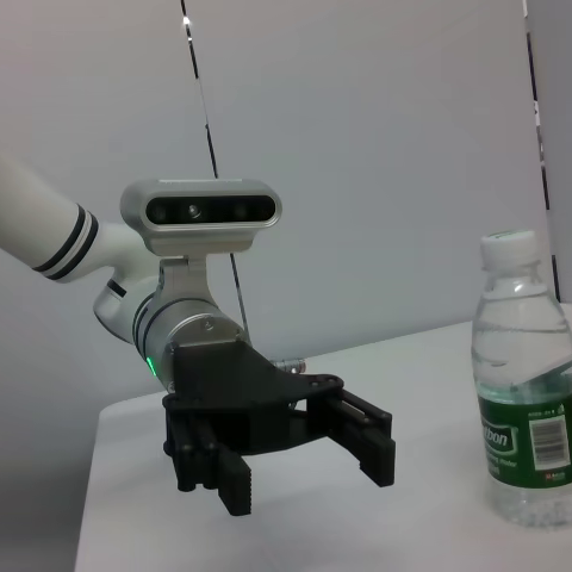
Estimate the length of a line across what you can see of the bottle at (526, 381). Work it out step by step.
True size ≈ 17.9 cm
Edges: (508, 232), (545, 528)
Size in the image = √((545 - 508)² + (528 - 232)²) = 298 px
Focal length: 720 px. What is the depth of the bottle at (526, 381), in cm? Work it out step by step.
Depth = focal length × true size / size in the image = 720 × 17.9 / 298 = 43.2 cm
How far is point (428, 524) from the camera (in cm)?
46.9
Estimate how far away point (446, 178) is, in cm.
89.2
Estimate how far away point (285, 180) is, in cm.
87.0
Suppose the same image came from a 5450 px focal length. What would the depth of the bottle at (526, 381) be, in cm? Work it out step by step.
Depth = focal length × true size / size in the image = 5450 × 17.9 / 298 = 327.4 cm
